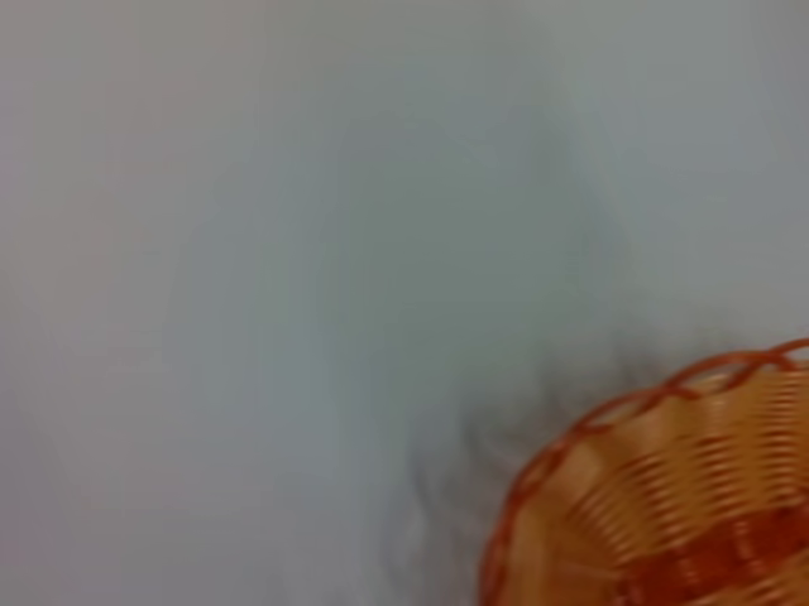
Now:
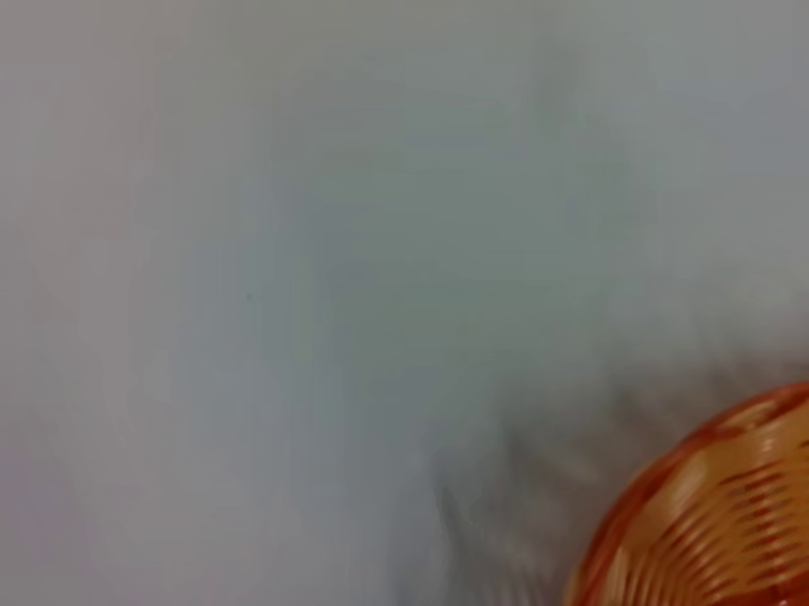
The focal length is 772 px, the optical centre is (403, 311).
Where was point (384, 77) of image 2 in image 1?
[422, 154]
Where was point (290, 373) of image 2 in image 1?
[338, 377]
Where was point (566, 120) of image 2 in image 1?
[561, 192]
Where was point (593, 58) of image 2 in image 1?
[584, 145]
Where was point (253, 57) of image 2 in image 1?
[322, 135]
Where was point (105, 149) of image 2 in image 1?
[208, 200]
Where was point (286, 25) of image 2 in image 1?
[348, 111]
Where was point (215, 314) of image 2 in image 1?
[284, 330]
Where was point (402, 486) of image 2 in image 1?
[420, 468]
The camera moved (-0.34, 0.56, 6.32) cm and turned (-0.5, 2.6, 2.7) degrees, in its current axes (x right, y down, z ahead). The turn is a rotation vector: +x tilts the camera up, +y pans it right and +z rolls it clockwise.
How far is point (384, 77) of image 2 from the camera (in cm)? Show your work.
Same point in image 1: (422, 154)
Lens distortion: small
With the camera's turn undone = (422, 154) rotated by (0.5, -2.6, -2.7) degrees = (379, 147)
Shift in y = 147 - 77 = 70 px
Pixels from centre = 147 - 311 = -164 px
Depth = (focal length × move down - pixels from centre × move ahead) / shift = (772 × 0.56 - (-164) × 6.32) / 70 = (432.32 - (-1036.48)) / 70 = 1468.8 / 70 = 21.0 cm
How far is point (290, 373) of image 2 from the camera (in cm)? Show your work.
Same point in image 1: (338, 377)
Lens distortion: small
With the camera's turn undone = (338, 377) rotated by (0.5, -2.6, -2.7) degrees = (306, 374)
Shift in x = 306 - 290 = 16 px
Pixels from centre = 306 - 403 = -97 px
Depth = (focal length × move right - pixels from centre × move ahead) / shift = (772 × (-0.34) - (-97) × 6.32) / 16 = (-262.48 - (-613.04)) / 16 = 350.56 / 16 = 21.9 cm
